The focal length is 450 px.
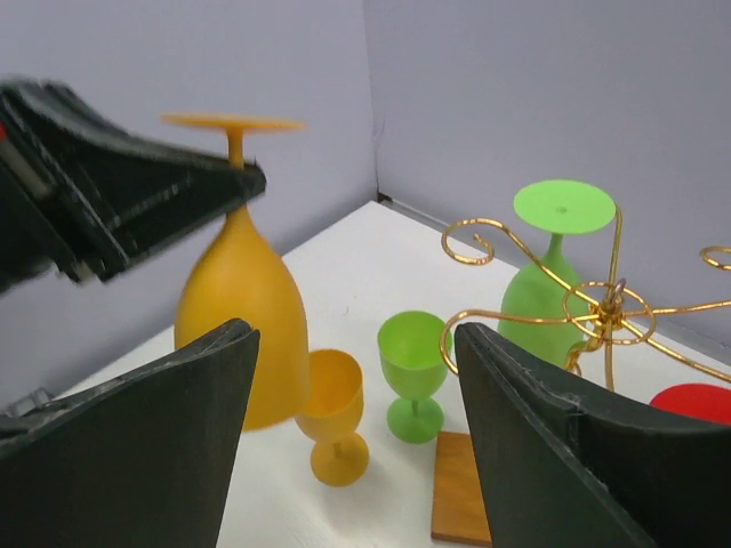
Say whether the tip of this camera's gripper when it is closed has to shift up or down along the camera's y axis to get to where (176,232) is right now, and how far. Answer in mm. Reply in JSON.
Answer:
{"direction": "up", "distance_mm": 39}

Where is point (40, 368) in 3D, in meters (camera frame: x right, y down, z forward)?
(-0.490, 0.148, 0.676)

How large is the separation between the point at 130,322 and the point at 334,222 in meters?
0.460

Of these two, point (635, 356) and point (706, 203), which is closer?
point (706, 203)

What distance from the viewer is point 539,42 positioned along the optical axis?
0.617 metres

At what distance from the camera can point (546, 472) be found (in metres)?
0.079

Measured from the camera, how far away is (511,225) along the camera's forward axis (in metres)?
0.828

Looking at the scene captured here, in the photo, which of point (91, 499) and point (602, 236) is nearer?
point (91, 499)

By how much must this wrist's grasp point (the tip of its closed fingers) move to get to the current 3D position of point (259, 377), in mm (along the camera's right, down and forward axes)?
(-54, 40, 96)

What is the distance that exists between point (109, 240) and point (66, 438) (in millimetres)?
191

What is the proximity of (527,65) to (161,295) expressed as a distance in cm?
68.9

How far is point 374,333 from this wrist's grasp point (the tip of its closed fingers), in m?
0.580

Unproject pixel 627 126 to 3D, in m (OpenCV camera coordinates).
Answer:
(0.354, -0.193, 0.593)

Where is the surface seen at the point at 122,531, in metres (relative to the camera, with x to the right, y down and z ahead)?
(-0.039, 0.042, 0.072)

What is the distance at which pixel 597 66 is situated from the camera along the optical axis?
0.580 m

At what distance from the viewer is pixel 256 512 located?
20.72 inches

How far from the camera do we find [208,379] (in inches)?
4.05

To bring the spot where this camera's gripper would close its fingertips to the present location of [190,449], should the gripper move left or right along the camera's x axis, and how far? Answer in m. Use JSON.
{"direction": "left", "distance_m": 0.033}

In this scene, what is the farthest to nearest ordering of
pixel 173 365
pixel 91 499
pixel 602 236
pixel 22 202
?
pixel 602 236
pixel 22 202
pixel 173 365
pixel 91 499

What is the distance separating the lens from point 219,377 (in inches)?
4.38

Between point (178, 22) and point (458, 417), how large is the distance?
0.654 meters

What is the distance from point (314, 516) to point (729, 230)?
2.064 ft

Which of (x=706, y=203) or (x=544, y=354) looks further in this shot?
(x=706, y=203)

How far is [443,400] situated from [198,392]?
56.6cm

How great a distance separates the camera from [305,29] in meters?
0.741

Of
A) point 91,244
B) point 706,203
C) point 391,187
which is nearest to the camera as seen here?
point 91,244

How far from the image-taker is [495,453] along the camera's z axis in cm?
10.8
